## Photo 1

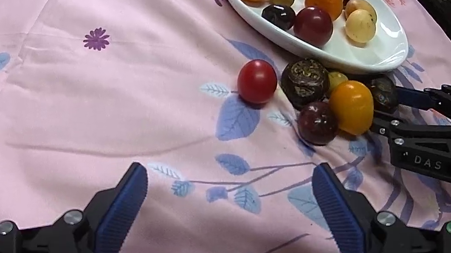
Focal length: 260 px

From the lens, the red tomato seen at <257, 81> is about 7.3in away.
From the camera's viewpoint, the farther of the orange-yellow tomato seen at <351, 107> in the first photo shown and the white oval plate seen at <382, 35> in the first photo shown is the white oval plate.
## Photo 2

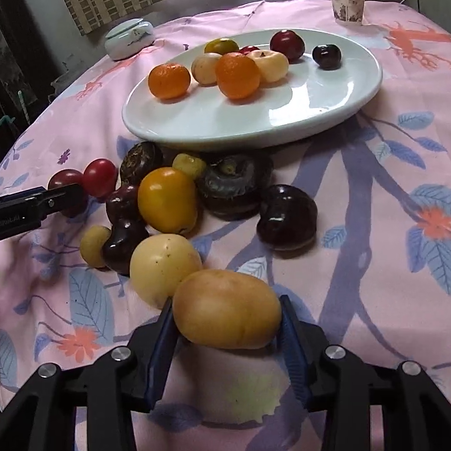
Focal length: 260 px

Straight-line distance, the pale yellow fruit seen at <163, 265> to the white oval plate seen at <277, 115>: 6.1in.
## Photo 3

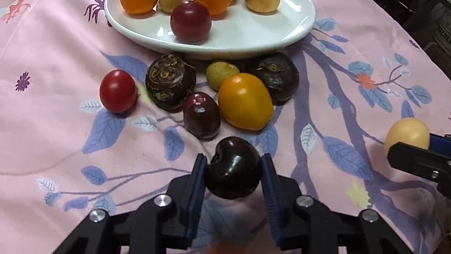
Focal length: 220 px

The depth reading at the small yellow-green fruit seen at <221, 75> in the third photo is 6.7in.
